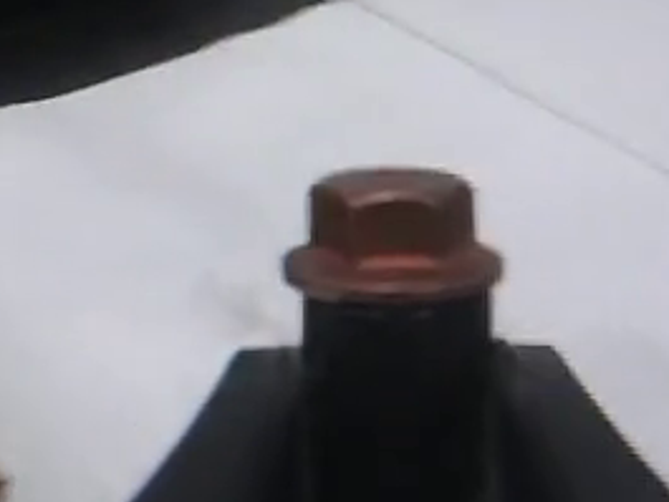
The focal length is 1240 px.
the copper bolt @ (x=392, y=233) range from camera ... 10.8 centimeters
measured depth of pixel (x=76, y=29) ... 59.3 centimeters
pixel (x=94, y=248) depth estimate ... 47.9 centimeters
pixel (x=390, y=389) distance from viewpoint ... 10.6 centimeters
pixel (x=172, y=59) depth from viewpoint ... 58.5 centimeters
